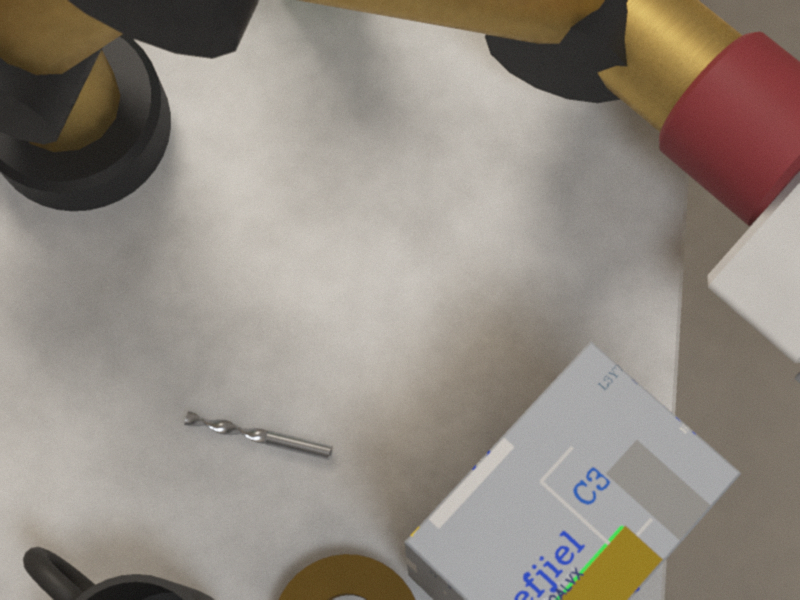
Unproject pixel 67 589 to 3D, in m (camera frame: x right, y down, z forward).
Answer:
(-0.133, 0.116, 0.532)

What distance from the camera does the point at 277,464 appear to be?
61.9 cm

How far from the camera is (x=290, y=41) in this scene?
26.59 inches

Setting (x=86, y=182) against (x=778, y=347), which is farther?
(x=86, y=182)

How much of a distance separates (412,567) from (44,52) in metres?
0.241

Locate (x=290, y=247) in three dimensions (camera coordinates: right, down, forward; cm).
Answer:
(-5.3, -2.5, 64.7)

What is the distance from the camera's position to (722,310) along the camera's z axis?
1431mm

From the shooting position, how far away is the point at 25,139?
1.889 feet

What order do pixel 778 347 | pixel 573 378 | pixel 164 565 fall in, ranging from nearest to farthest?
pixel 573 378, pixel 778 347, pixel 164 565

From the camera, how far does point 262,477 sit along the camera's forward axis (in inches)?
24.30

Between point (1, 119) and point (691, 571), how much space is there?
0.989m

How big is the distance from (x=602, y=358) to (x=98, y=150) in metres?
0.286

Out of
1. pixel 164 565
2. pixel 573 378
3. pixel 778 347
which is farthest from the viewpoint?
pixel 164 565

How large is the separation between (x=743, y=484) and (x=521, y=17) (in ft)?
3.170

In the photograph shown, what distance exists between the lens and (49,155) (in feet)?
2.045

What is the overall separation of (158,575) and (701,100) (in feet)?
1.040

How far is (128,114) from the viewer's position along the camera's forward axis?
628 mm

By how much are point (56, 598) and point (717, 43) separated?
350 mm

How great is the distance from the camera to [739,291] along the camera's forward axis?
0.545 meters

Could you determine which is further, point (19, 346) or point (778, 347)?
point (19, 346)

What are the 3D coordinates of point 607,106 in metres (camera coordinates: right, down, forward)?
(0.103, -0.096, 0.664)

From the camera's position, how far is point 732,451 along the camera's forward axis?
1.391 m
